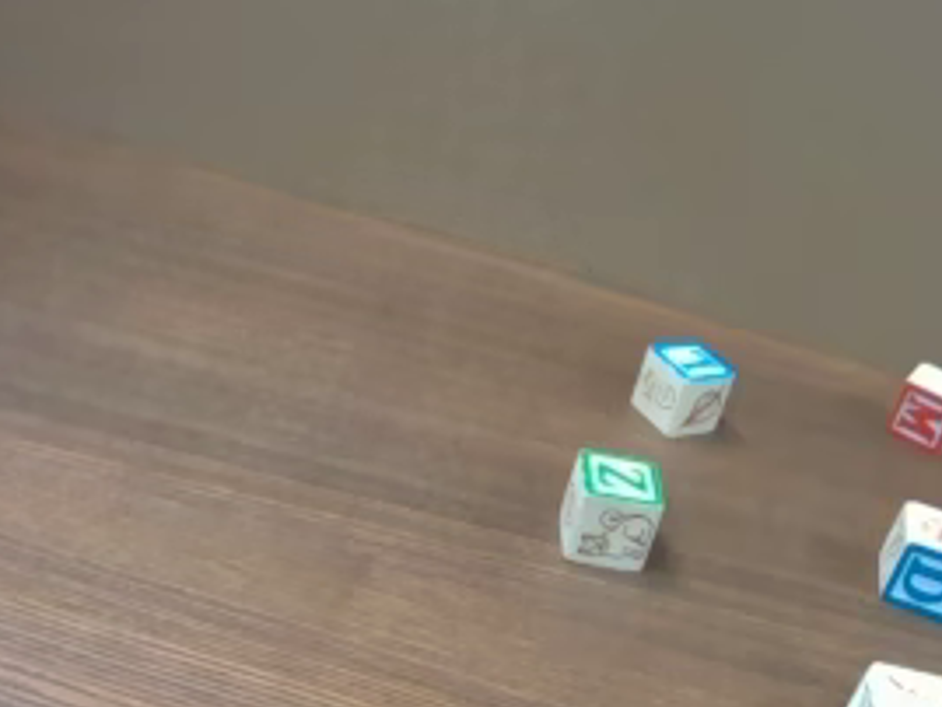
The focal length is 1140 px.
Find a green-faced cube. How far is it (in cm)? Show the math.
Pixel: (614, 498)
Edges: (601, 566), (623, 456)
Span in pixels = √((623 - 601)² + (566 - 456)²) = 112 px
Actual span ≈ 4.0 cm
Depth = focal length × actual span / span in pixels = 1140 × 4.0 / 112 = 40.7 cm
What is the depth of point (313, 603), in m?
0.356
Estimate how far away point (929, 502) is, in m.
0.516
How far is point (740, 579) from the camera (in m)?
0.426
